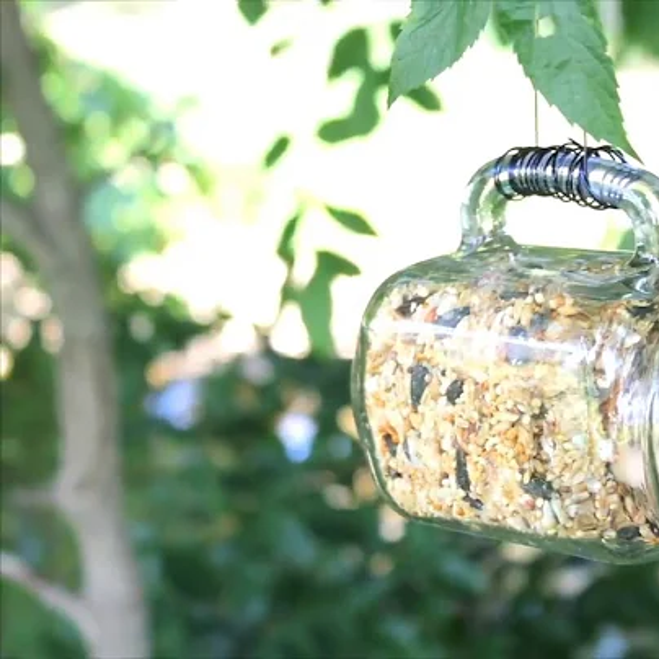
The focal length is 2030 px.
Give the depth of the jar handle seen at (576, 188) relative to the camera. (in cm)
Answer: 52.3 centimetres.
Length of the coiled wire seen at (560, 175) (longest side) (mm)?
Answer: 36 millimetres.
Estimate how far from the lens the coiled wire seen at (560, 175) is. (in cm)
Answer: 52.4 centimetres.
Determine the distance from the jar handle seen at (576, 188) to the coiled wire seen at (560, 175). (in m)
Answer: 0.006 metres.
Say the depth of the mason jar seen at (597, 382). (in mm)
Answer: 503 millimetres.
